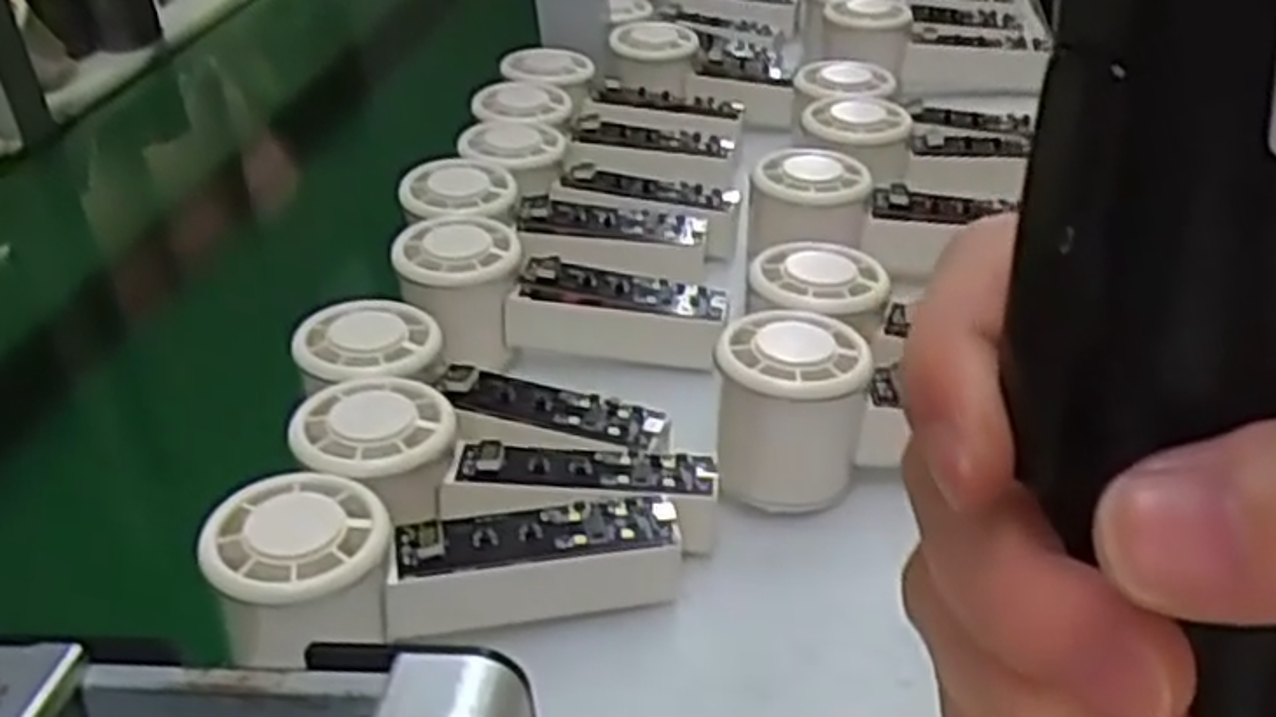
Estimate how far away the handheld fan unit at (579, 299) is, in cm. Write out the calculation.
Edge pixels: (392, 267), (711, 365)
Actual size ≈ 15.4 cm
Apparent size = √((711 − 392)² + (365 − 267)²) = 334 px
Focal length ≈ 1210 px
Depth = focal length × actual size / apparent size = 1210 × 15.4 / 334 = 55.8 cm
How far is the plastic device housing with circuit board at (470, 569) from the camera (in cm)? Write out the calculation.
Edge pixels: (209, 584), (670, 501)
Actual size ≈ 15.5 cm
Apparent size = √((670 − 209)² + (584 − 501)²) = 468 px
Depth = focal length × actual size / apparent size = 1210 × 15.5 / 468 = 40.1 cm
